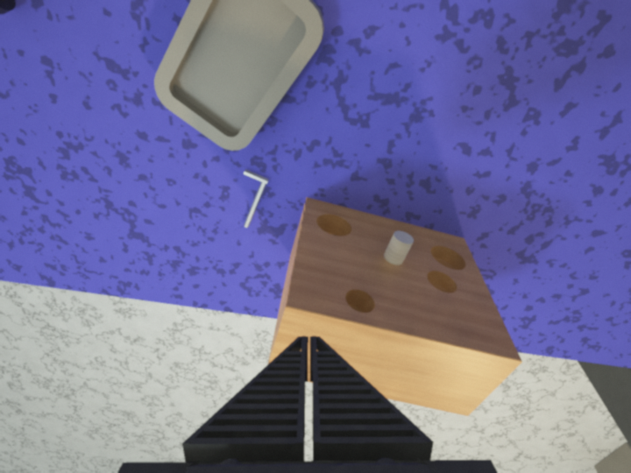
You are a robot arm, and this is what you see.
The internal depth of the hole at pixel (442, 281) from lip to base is 0.9 centimetres.
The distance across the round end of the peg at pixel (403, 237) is 1.3 centimetres.
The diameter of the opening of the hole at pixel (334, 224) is 2.5 centimetres.
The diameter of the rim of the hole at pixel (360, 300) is 1.6 centimetres.
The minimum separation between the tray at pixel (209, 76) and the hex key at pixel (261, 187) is 1.9 centimetres.
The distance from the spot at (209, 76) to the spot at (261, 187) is 7.8 centimetres.
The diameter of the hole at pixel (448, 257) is 2.5 centimetres.
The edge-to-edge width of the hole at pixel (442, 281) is 1.9 centimetres.
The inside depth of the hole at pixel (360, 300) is 1.2 centimetres.
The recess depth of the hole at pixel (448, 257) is 1.1 centimetres.
